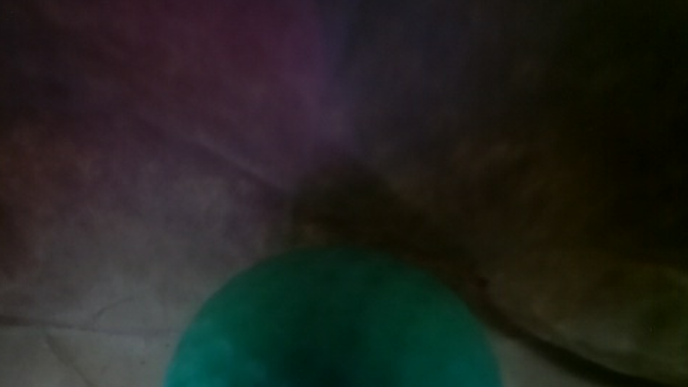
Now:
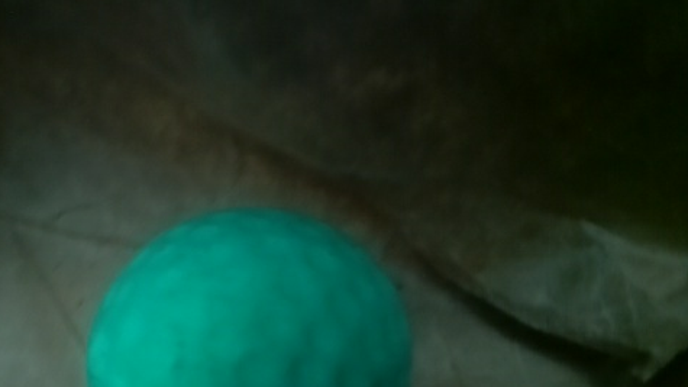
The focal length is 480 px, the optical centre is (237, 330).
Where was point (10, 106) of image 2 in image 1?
[31, 197]
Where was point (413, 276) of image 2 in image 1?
[487, 329]
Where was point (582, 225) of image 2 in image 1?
[664, 269]
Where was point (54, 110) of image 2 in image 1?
[83, 197]
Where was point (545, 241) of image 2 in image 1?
[626, 286]
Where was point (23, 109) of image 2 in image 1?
[47, 199]
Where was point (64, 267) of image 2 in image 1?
[113, 371]
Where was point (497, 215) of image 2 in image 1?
[583, 267]
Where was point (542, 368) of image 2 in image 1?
out of view
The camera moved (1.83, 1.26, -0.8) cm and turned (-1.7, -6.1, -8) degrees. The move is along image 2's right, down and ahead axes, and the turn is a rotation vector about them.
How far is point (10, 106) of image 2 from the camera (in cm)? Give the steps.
Same point in image 1: (31, 197)
Lens distortion: too large to triangulate
Depth by eye ≈ 7.5 cm
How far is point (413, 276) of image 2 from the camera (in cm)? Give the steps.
Same point in image 1: (487, 329)
Lens distortion: small
Corrected for the turn = (487, 329) rotated by (1.7, 6.1, 8) degrees = (554, 355)
Disparity in x = 554 − 413 = 141 px
Pixels from centre = 554 − 237 = 317 px
Depth = (focal length × move right − pixels from centre × move ahead) / disparity = (480 × 1.83 − 317 × (-0.8)) / 141 = (878.4 − (-253.6)) / 141 = 1132 / 141 = 8.0 cm
